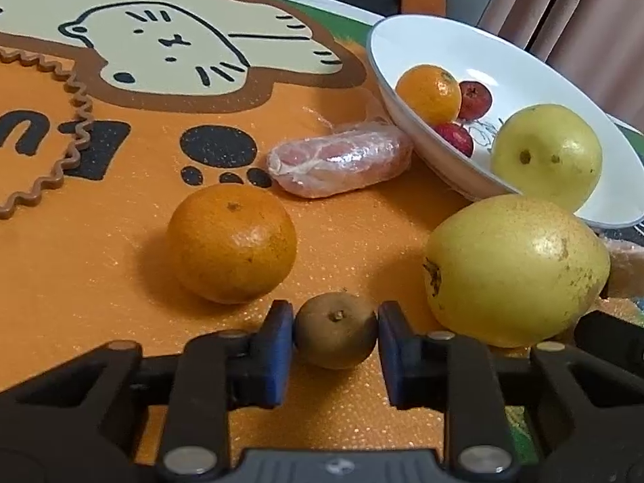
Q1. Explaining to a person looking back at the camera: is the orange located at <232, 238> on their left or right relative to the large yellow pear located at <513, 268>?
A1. right

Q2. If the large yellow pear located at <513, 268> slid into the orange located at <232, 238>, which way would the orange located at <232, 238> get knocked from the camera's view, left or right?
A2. left

